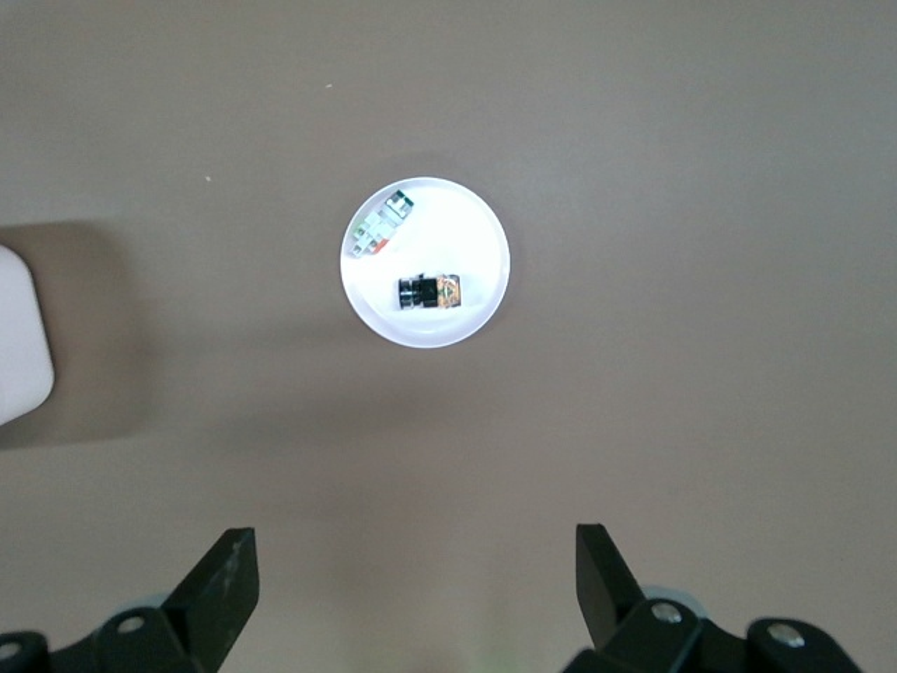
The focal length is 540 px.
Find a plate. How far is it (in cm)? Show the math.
Pixel: (450, 234)
Opposite edges: (425, 177), (425, 347)
Size in pixels = 347 − 177 = 170 px
Actual size ≈ 18.5 cm
Depth = focal length × actual size / size in pixels = 540 × 18.5 / 170 = 58.8 cm
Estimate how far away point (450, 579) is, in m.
0.674
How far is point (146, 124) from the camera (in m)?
0.586
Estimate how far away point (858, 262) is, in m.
0.602
